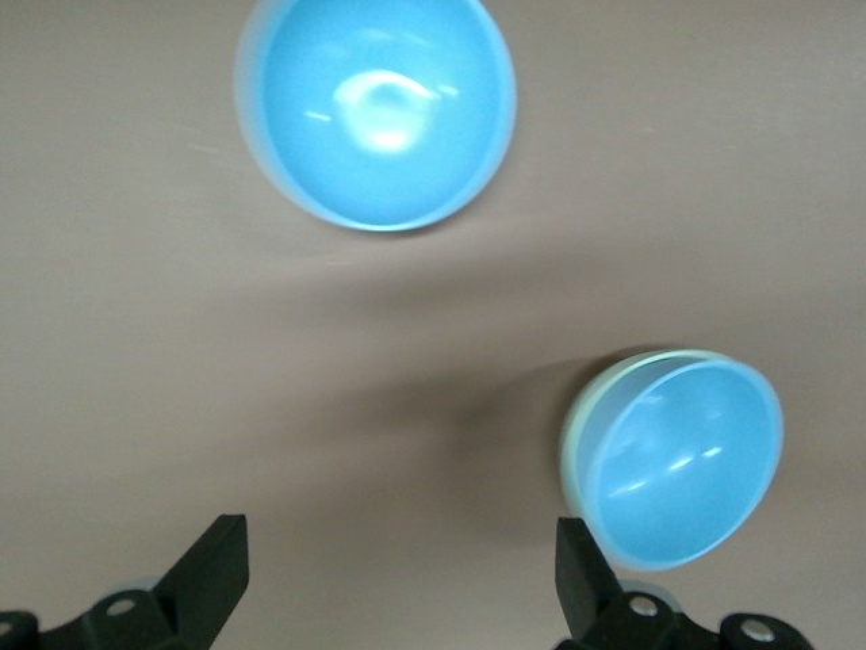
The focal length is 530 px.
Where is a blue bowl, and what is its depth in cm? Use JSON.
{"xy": [671, 439], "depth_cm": 35.5}
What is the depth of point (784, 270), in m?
0.360
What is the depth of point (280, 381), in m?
0.342
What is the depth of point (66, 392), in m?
0.331
